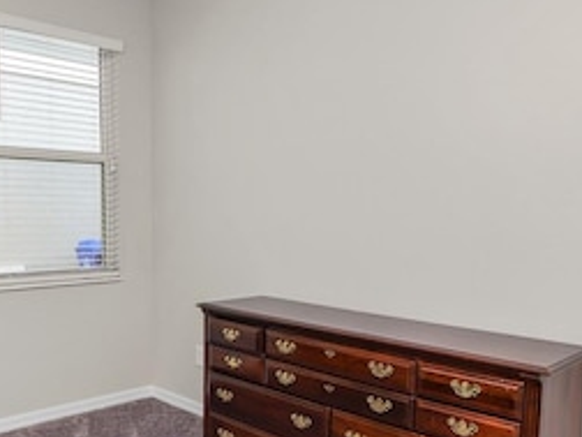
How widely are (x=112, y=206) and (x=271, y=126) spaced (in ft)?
3.92

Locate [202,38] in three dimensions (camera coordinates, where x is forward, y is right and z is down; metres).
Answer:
(3.57, -0.49, -0.96)

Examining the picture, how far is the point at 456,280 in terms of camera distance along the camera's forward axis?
2.50m

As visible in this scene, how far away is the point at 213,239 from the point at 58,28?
4.53 feet

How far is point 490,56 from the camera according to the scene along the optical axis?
240 centimetres

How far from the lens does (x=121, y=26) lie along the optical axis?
376cm

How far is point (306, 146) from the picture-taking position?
304cm

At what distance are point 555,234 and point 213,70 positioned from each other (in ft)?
6.56

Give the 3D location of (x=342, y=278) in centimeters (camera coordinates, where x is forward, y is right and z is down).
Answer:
(290, 23, 28)

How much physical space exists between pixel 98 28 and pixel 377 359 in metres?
2.50

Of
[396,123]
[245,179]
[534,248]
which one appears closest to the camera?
[534,248]

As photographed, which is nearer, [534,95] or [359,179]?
[534,95]

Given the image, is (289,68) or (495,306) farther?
(289,68)

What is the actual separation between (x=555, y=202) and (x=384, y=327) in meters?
0.74

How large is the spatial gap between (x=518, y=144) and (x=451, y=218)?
1.21 ft

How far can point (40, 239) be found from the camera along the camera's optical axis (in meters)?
3.52

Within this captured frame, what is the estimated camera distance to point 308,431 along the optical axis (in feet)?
8.04

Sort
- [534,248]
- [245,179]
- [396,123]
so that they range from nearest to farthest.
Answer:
[534,248]
[396,123]
[245,179]

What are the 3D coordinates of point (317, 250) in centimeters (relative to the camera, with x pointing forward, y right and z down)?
(301, 12, 16)

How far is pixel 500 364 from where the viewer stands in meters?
1.91

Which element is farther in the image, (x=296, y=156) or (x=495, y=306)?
(x=296, y=156)

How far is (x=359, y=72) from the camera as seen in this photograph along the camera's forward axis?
282 centimetres

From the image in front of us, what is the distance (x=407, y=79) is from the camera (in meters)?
2.65
